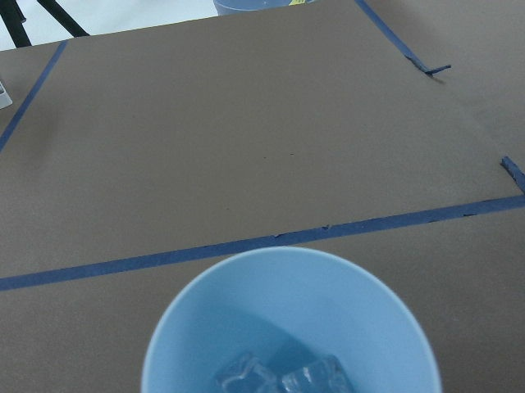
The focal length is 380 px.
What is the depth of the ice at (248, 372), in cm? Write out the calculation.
True size: about 2.4 cm
Edges: (219, 372), (272, 372)
Size in the image = 272 - 219 = 53 px
Distance from the camera = focal length * true size / size in the image = 380 * 2.4 / 53 = 17.2 cm
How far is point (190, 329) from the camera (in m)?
0.156
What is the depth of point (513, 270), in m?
0.208
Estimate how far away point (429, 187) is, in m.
0.257
